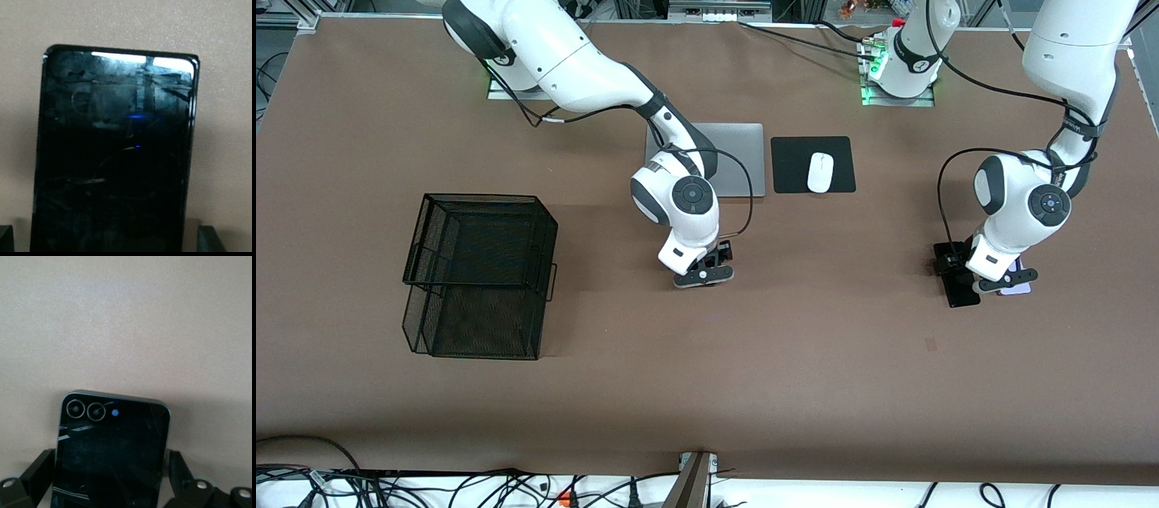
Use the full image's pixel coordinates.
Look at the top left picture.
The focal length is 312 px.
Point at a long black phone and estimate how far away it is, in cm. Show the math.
Location: (114, 176)
Edge pixels: (34, 173), (187, 183)
Size in the image = sqrt((187 - 34)^2 + (183 - 173)^2) = 153 px
Physical size: about 7.0 cm
Distance = focal length * physical size / size in the image = 312 * 7.0 / 153 = 14.3 cm
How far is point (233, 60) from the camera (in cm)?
14.6
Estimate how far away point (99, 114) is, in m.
0.14
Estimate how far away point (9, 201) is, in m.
0.16
